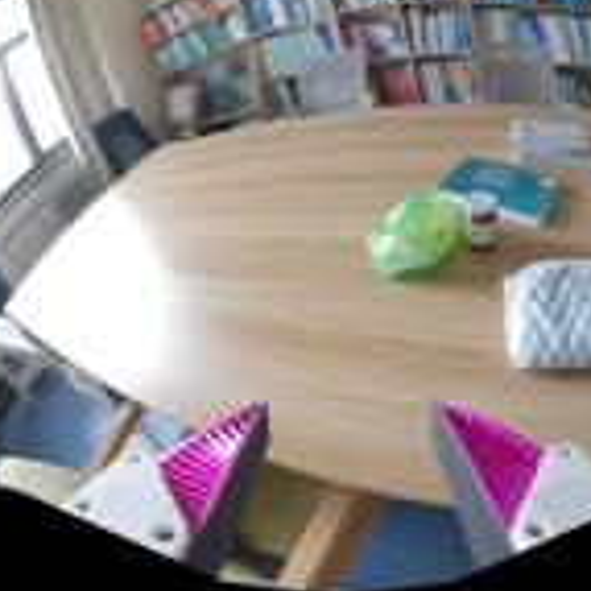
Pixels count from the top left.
**Question:** 100 cm: is the point at 444,179 farther than that from the camera? Write 1 for yes and 0 for no.
**Answer:** 0

**Question:** 50 cm: is the point at 477,14 farther than that from the camera? Write 1 for yes and 0 for no.
**Answer:** 1

**Question:** 500 cm: is the point at 283,59 farther than that from the camera? Write 1 for yes and 0 for no.
**Answer:** 0

**Question:** 100 cm: is the point at 254,26 farther than that from the camera? Write 1 for yes and 0 for no.
**Answer:** 1

**Question:** 170 cm: is the point at 440,117 farther than that from the camera? Write 1 for yes and 0 for no.
**Answer:** 0

